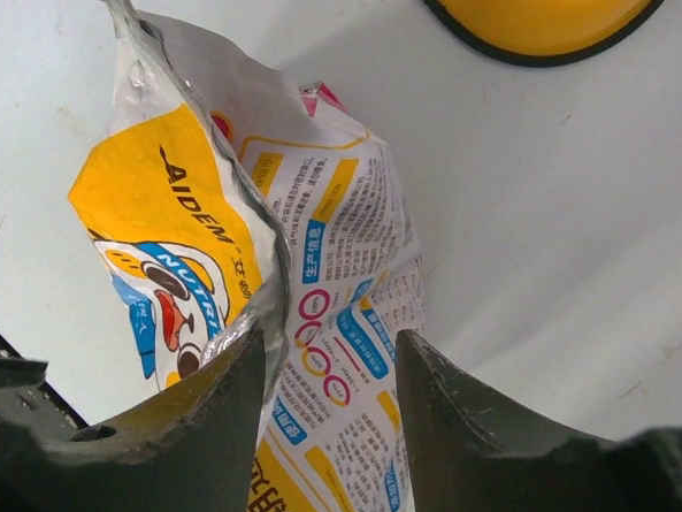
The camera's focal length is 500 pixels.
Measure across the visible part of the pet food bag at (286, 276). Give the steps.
True size: about 18.8 cm
Endpoints: (112, 276), (420, 276)
Size in the image = 420 - 112 = 308 px
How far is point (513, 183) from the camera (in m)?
0.393
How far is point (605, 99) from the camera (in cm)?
38.2
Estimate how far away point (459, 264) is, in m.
0.406
